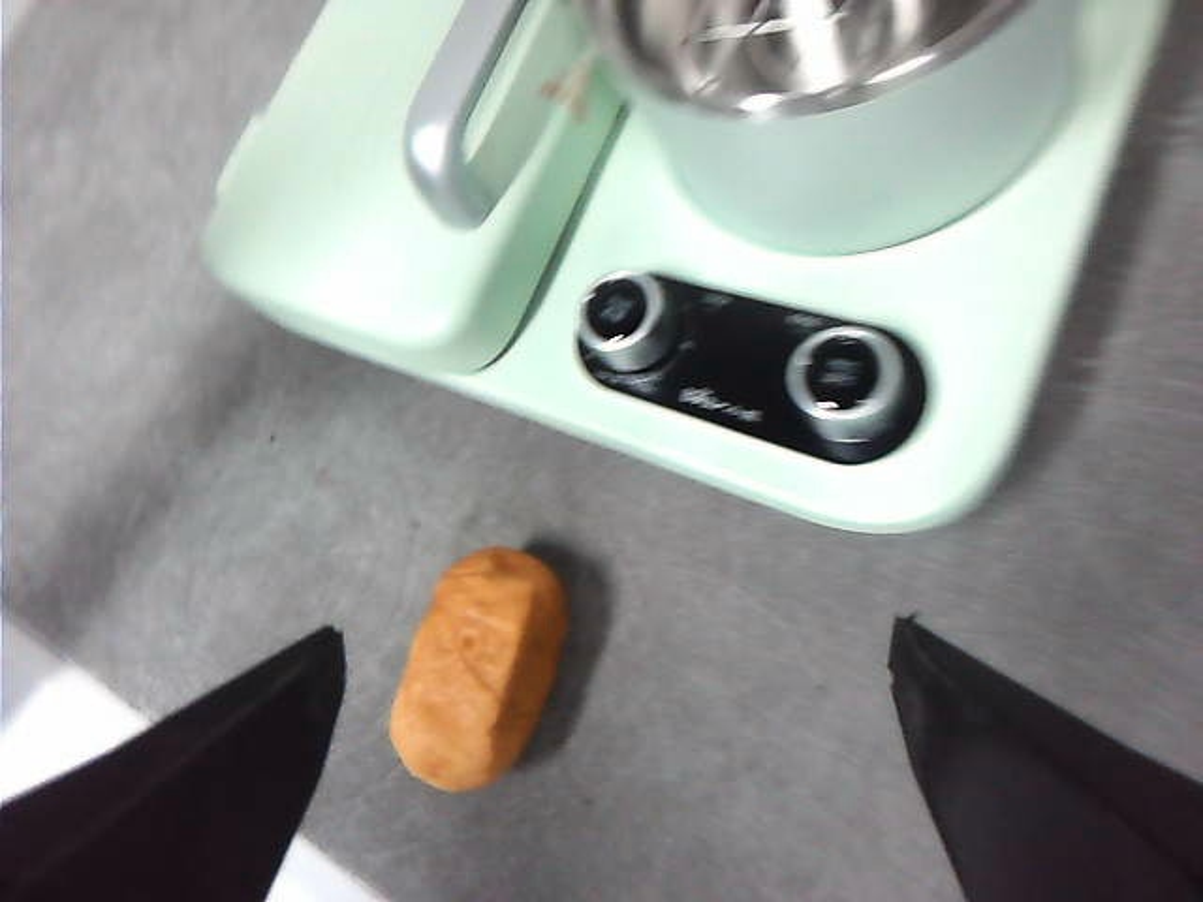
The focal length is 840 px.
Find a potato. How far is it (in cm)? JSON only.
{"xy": [478, 677], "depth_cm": 31.5}
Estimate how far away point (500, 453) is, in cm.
39.8
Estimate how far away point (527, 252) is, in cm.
33.7
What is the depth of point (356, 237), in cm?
35.5
